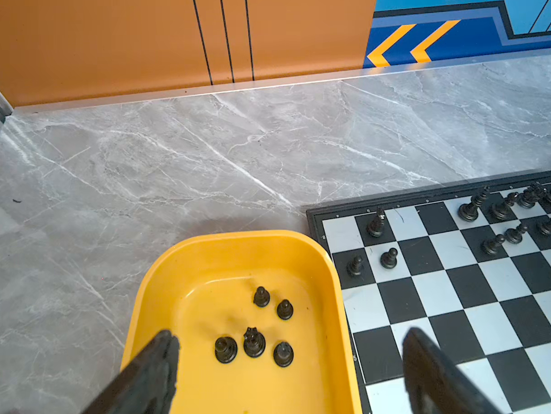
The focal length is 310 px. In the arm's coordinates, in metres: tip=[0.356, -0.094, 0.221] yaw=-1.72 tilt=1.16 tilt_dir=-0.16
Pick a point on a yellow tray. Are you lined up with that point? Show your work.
Yellow tray: at (247, 403)
Going straight down, the gripper lands at: (281, 410)
Error right in the picture: about -0.028 m
Error up in the picture: about 0.005 m
Picture right, in the arm's axes = (cos(yaw), sin(yaw)) = (cos(-1.72), sin(-1.72)) = (-0.149, -0.989)
Picture up, in the arm's axes = (-sin(yaw), cos(yaw)) = (0.989, -0.149)
Move = error right * picture right + error up * picture up = -0.028 * (-0.149, -0.989) + 0.005 * (0.989, -0.149) = (0.009, 0.027) m
Target = tip + move = (0.356, -0.094) + (0.009, 0.027) = (0.365, -0.067) m
Length of the move = sqrt(0.009^2 + 0.027^2) = 0.028 m
Lined up (within 0.02 m)? 0.028 >= 0.02, so no
